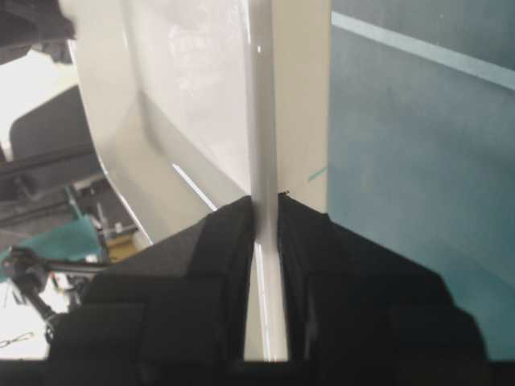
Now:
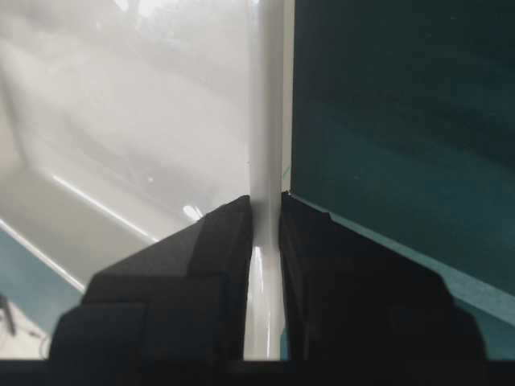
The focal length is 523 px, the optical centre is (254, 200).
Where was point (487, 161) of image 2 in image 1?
out of view
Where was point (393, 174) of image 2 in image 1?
out of view
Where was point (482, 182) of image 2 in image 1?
out of view
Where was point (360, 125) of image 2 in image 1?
out of view
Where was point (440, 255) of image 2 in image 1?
out of view
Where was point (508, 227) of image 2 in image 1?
out of view
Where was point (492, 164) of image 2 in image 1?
out of view
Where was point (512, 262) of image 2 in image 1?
out of view
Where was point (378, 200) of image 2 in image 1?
out of view
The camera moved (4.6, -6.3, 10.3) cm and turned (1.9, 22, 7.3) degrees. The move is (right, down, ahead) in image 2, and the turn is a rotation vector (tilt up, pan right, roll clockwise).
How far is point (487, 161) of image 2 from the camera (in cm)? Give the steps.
Match in image 1: out of view, so can't triangulate
Depth ≈ 17.2 cm
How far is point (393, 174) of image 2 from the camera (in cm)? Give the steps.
Match in image 1: out of view, so can't triangulate
Depth ≈ 19.9 cm
